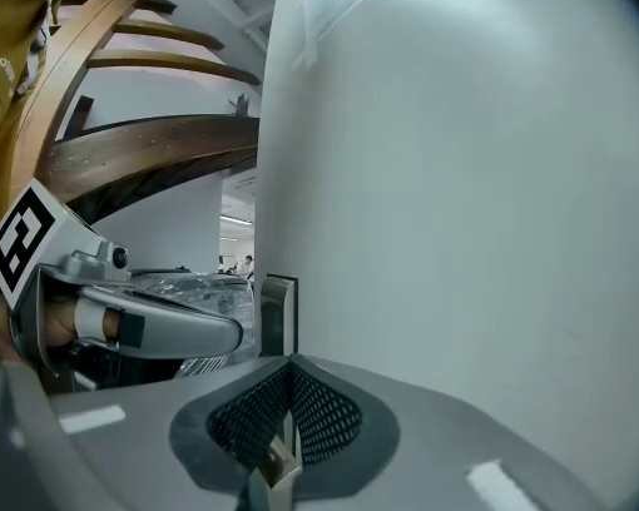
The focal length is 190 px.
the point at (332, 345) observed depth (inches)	6.9
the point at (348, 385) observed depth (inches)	2.9
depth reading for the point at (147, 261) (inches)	55.6
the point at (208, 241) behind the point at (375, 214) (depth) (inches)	79.1
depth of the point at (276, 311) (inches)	7.6
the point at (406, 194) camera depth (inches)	5.6
